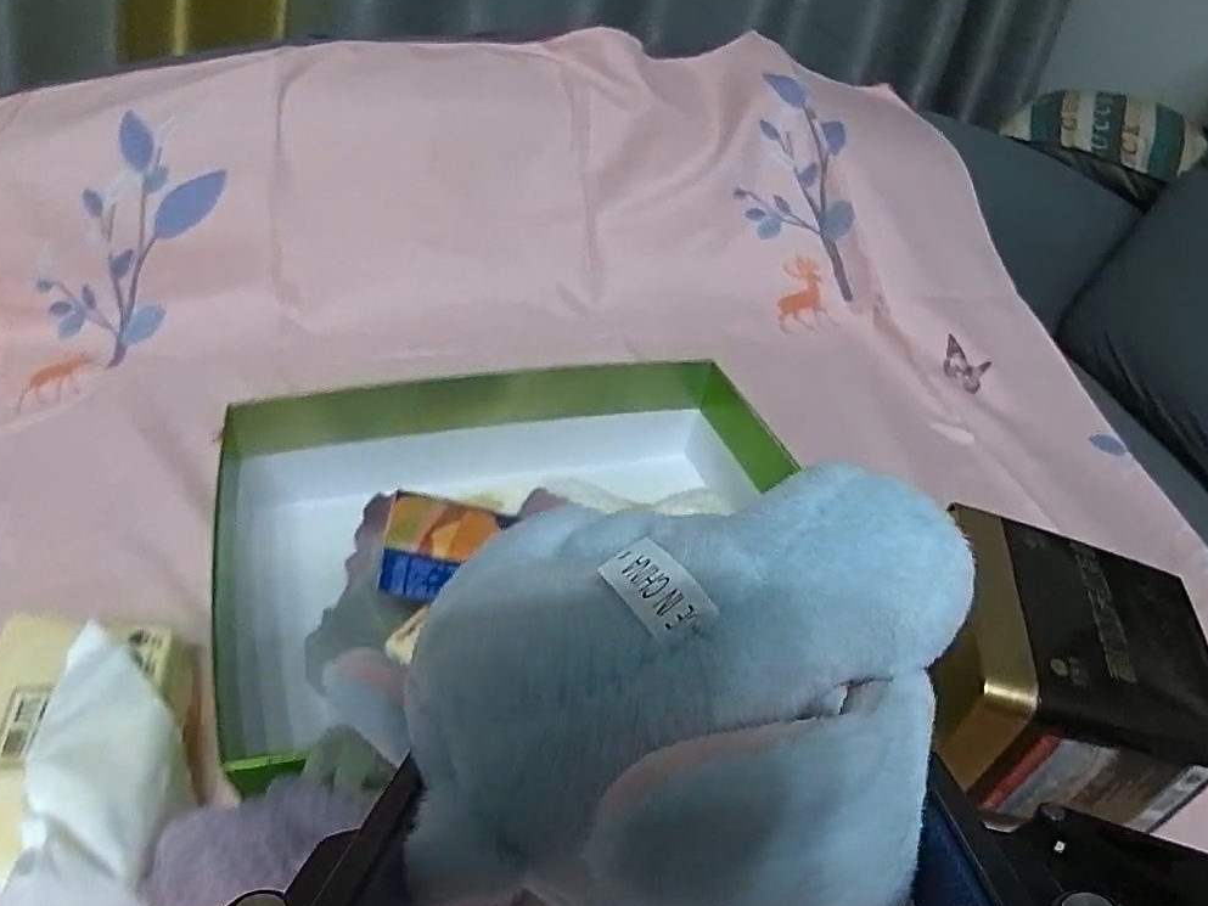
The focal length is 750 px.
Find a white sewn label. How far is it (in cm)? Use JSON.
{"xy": [655, 591], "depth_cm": 8.8}
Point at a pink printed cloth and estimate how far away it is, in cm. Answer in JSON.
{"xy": [487, 245], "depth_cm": 53.0}
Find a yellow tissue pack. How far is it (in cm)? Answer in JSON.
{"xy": [61, 731], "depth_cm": 19.2}
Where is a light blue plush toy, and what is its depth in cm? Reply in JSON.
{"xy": [683, 707], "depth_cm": 8.4}
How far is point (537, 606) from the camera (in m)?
0.088
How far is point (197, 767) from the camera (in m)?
0.253
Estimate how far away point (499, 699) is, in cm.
8.8
